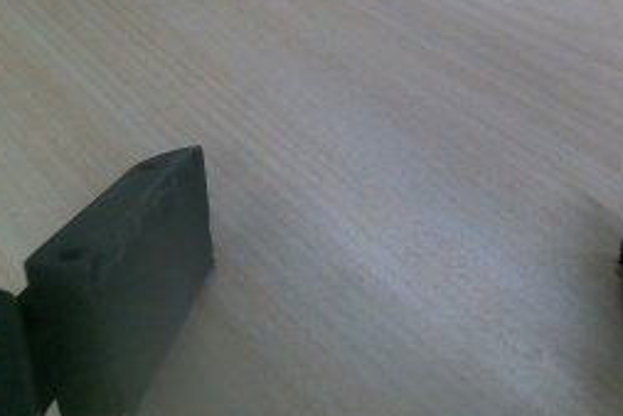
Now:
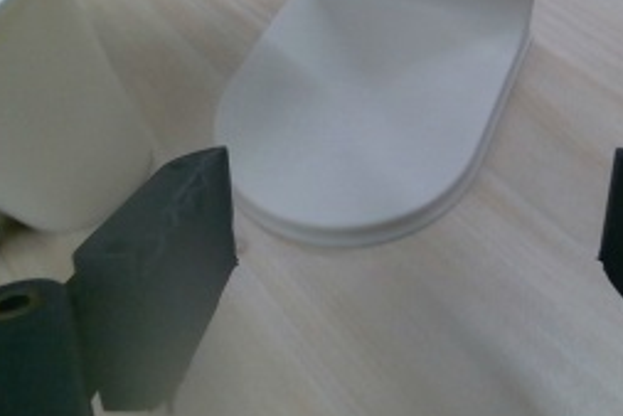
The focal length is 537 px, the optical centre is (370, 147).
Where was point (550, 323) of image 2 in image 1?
out of view
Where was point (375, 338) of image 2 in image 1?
[139, 10]
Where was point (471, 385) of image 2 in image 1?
[248, 41]
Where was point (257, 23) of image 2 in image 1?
out of view
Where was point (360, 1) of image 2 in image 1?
out of view
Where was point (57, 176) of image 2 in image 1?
out of view
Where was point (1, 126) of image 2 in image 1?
out of view
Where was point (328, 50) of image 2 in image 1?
out of view
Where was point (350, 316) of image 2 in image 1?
out of view
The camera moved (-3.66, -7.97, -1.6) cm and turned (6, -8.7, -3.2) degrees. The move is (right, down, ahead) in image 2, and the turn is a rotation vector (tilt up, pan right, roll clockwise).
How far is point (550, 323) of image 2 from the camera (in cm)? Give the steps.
Same point in image 1: out of view, so can't triangulate
Estimated depth ≈ 15.8 cm
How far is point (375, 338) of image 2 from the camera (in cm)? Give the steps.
Same point in image 1: (139, 10)
Lens distortion: small
Corrected for the turn = (139, 10) rotated by (-6, 8.7, 3.2) degrees = (240, 64)
Shift in y = 64 - 338 = -274 px
Pixels from centre = 64 - 147 = -83 px
Depth = (focal length × move down - pixels from centre × move ahead) / shift = (537 × (-7.97) - (-83) × (-1.6)) / (-274) = (-4279.89 - 132.8) / (-274) = -4412.69 / (-274) = 16.1 cm
